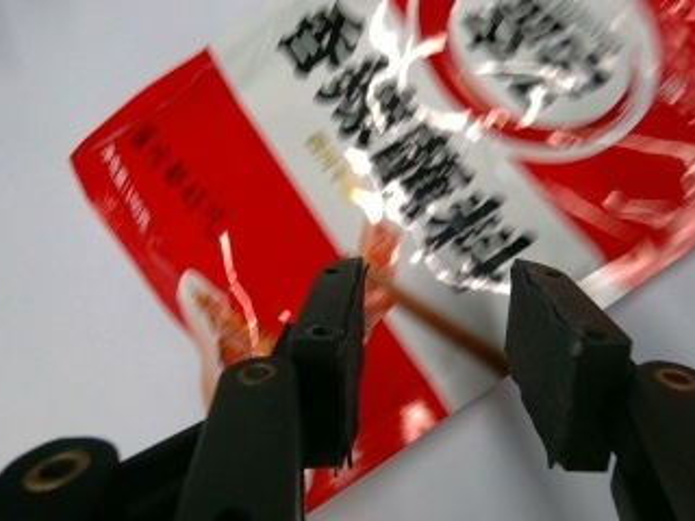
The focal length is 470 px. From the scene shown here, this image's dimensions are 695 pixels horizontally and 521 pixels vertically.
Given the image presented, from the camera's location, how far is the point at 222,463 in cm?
5.4

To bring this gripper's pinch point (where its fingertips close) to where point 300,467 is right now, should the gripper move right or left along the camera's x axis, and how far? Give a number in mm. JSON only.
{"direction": "left", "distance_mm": 24}

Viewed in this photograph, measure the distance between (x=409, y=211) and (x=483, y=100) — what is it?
4.1cm

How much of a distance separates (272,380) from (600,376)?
48mm

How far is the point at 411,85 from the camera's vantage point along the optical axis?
0.148 meters

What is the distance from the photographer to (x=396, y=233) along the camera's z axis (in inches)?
5.57

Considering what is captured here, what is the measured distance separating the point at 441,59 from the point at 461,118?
0.071 ft

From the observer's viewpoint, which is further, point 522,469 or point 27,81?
point 27,81

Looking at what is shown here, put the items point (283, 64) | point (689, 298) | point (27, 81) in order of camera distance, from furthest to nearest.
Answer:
point (27, 81) > point (283, 64) > point (689, 298)

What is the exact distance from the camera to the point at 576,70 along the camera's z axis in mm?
136

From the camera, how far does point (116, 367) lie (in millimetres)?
171

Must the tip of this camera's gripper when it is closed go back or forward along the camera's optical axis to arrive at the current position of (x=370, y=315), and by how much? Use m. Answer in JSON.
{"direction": "forward", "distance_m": 0.030}

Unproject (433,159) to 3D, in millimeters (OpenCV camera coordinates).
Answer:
(26, -31, 141)

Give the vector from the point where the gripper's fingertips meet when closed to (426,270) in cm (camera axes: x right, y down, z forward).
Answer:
(0.4, -0.4, 2.7)

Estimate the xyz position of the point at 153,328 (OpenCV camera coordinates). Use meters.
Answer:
(-0.066, 0.024, 0.169)

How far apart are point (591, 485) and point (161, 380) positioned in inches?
5.34

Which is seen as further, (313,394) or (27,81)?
(27,81)

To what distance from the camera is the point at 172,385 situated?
162 mm

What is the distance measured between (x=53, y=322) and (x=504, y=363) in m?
0.161

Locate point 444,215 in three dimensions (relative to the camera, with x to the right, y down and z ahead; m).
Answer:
(0.029, -0.013, 0.138)

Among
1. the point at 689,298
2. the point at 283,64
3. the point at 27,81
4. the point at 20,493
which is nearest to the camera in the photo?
the point at 20,493

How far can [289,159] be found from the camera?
6.13 inches

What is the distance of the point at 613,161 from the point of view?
0.422 ft

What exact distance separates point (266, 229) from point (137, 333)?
0.061 metres

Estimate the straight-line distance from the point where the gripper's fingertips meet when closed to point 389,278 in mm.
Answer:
30

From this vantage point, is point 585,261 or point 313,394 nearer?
point 313,394

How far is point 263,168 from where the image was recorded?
0.518 feet
